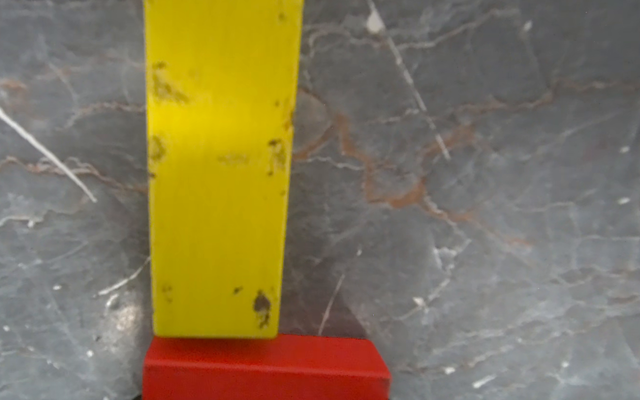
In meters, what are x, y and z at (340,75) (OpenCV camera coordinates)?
(0.004, -0.026, 0.078)

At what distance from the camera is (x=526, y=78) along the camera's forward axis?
0.089 meters

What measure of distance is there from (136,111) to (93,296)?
0.148ft

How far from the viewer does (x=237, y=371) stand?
73 mm

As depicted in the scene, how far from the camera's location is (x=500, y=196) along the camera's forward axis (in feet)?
0.307

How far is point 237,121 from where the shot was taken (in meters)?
0.061

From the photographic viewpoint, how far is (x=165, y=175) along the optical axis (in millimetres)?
60

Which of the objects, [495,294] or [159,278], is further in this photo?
[495,294]

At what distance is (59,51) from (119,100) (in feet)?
0.048

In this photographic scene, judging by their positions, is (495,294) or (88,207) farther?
(495,294)

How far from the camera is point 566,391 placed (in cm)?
11.1

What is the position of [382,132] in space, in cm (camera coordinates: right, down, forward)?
(1.4, -1.5, 8.3)

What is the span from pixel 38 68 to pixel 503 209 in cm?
11.6

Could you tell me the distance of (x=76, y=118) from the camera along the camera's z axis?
66 mm

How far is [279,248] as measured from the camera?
0.221ft

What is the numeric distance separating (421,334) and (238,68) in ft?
0.267

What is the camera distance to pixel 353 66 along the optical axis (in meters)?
0.078

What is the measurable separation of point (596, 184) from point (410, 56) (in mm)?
61

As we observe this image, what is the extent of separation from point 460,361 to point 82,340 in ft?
0.351

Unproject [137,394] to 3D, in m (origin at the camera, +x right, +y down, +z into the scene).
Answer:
(-0.051, 0.051, 0.082)
